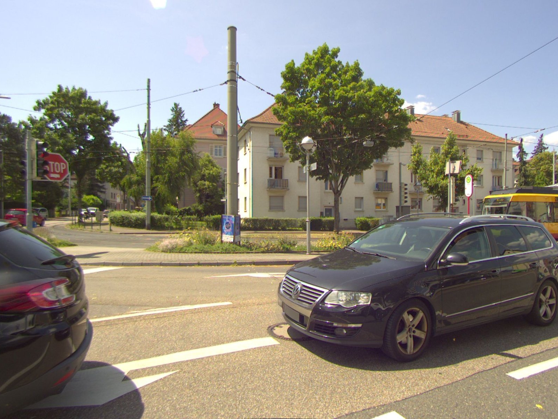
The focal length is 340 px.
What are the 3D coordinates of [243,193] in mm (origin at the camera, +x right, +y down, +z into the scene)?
(-3819, -1644, 36547)

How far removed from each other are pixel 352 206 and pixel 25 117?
3296 centimetres

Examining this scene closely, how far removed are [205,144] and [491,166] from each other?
124 ft

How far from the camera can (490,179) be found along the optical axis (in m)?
42.9

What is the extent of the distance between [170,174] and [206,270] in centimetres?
2234

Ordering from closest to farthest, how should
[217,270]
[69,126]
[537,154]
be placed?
[217,270], [69,126], [537,154]

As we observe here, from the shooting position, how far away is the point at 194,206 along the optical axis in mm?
43932

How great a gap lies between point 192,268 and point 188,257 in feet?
3.08

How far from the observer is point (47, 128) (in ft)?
112

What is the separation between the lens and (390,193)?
38.1m

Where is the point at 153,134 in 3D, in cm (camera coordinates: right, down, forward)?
(-1085, -622, 2994)

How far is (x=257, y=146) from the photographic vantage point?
1319 inches

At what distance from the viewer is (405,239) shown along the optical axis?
18.5ft

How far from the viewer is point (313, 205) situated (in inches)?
1389

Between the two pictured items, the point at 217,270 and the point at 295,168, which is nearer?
the point at 217,270

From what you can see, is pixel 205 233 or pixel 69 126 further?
pixel 69 126

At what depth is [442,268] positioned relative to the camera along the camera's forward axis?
3.87m

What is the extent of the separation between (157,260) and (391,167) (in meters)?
33.3

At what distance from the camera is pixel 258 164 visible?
33.6m

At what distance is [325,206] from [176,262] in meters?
28.5

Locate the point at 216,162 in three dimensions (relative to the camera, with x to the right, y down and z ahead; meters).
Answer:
(-9.05, -6.42, 49.31)

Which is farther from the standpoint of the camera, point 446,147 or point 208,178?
point 208,178

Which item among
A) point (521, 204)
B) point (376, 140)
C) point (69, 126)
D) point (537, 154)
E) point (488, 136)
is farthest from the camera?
point (537, 154)
